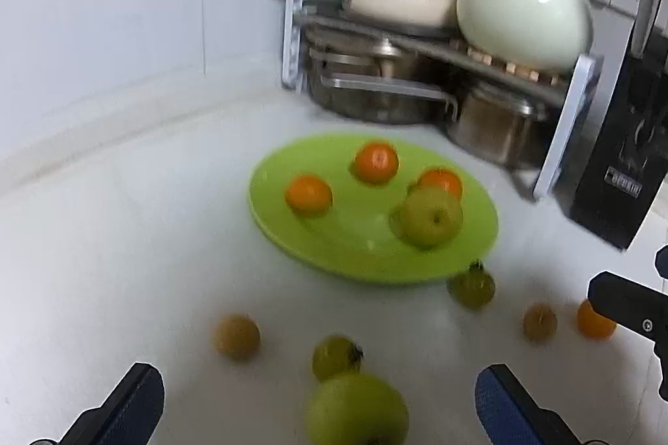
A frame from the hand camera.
Operator: Would pulling the brown round fruit at (238, 338) toward the black knife block at (652, 111) mean dragging it to the right in the image?
[A] yes
[B] no
Robot: [A] yes
Operator: Measuring horizontal pixel position from the image's left edge, is the black knife block at (652, 111) farther from that edge than the brown round fruit at (238, 338)?
[A] yes
[B] no
Robot: [A] yes
